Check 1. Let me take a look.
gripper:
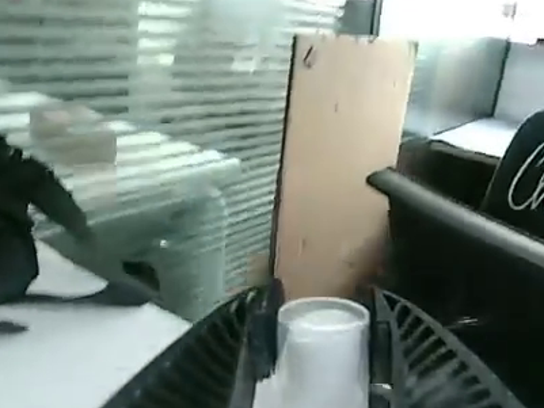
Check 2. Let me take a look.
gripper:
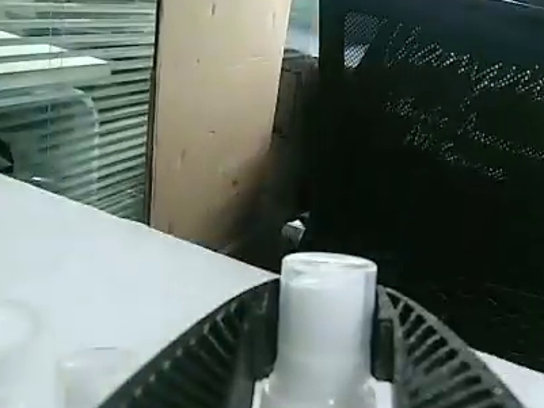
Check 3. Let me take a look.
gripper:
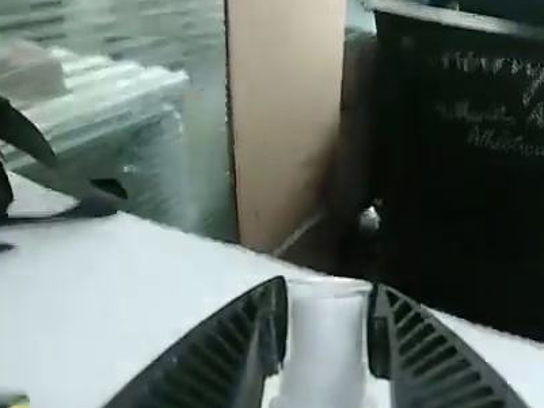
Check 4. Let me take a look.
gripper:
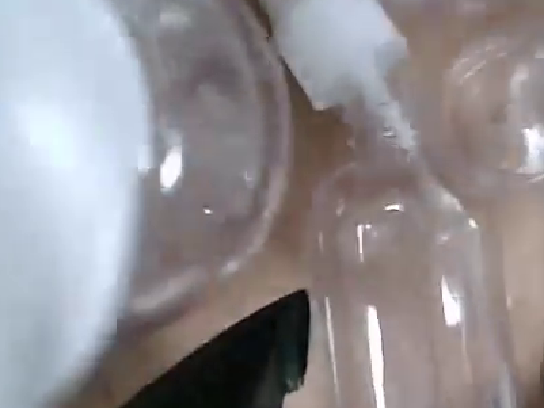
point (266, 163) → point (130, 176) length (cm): 3.4
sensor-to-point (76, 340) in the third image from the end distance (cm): 41.8
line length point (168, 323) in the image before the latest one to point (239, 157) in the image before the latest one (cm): 74.4
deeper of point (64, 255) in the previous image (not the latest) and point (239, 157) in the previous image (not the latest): point (239, 157) in the previous image (not the latest)
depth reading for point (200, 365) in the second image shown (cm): 10.5
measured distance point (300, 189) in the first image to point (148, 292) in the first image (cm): 41.3
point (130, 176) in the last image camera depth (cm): 15.8
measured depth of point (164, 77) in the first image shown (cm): 85.4
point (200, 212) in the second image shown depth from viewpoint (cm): 137.3
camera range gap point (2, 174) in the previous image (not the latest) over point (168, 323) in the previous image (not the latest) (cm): 11.7
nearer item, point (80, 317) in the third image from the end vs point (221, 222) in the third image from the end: point (80, 317) in the third image from the end
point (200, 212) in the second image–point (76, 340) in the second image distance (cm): 95.9
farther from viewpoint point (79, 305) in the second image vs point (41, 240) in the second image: point (41, 240) in the second image
